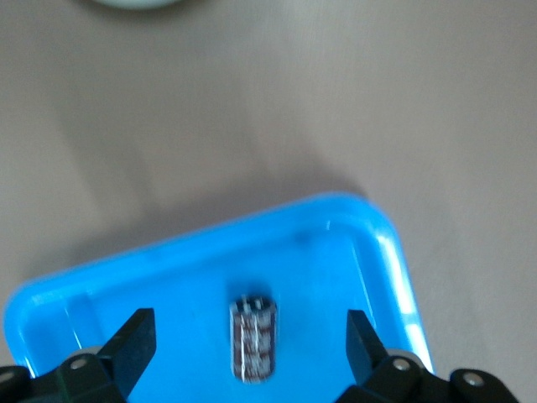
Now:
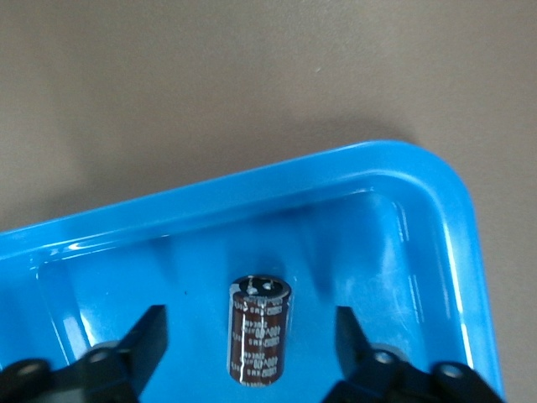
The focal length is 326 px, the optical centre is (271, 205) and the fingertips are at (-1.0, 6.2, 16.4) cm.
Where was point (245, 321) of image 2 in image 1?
[243, 332]
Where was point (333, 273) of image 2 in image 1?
[308, 291]
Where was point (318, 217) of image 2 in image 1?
[293, 248]
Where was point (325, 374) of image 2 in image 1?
[309, 368]
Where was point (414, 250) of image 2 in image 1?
[365, 270]
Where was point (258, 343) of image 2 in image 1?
[255, 349]
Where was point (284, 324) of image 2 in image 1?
[273, 332]
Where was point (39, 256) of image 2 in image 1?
[68, 294]
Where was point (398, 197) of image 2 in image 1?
[351, 232]
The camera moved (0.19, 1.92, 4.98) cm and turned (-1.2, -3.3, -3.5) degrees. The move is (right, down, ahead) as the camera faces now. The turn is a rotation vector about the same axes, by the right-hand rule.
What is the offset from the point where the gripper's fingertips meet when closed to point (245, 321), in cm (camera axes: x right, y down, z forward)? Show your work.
Same point in image 1: (243, 332)
Lens distortion: small, but the point shifts too little to triangulate reliably
Depth ≈ 14.9 cm
Right of the camera = (x − centre x) × depth ÷ focal length = (245 − 271) × 14.9 ÷ 326 = -1.2 cm
Down from the camera = (y − centre y) × depth ÷ focal length = (321 − 205) × 14.9 ÷ 326 = 5.3 cm
Offset = (right, down, depth) − fingertips = (-1.2, 5.3, 14.9) − (-1.0, 6.2, 16.4) = (-0.2, -0.9, -1.5) cm
Between the fingers? yes
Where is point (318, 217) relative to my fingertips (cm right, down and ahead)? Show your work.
Same point in image 1: (293, 248)
Lens distortion: small
Corrected for the turn = (293, 248) rotated by (1.2, 3.3, 3.5) degrees = (309, 243)
Shift in y = 243 − 217 = 26 px
Pixels from centre = 243 − 205 = 38 px
Depth = (focal length × move down − pixels from centre × move ahead) ÷ shift = (326 × 1.92 − 38 × 4.98) ÷ 26 = (625.92 − 189.24) ÷ 26 = 436.68 ÷ 26 = 16.8 cm
Right of the camera = (x − centre x) × depth ÷ focal length = (318 − 271) × 16.8 ÷ 326 = 2.4 cm
Down from the camera = (y − centre y) × depth ÷ focal length = (217 − 205) × 16.8 ÷ 326 = 0.6 cm
Offset = (right, down, depth) − fingertips = (2.4, 0.6, 16.8) − (-1.0, 6.2, 16.4) = (3.4, -5.6, 0.4) cm
Between the fingers? no
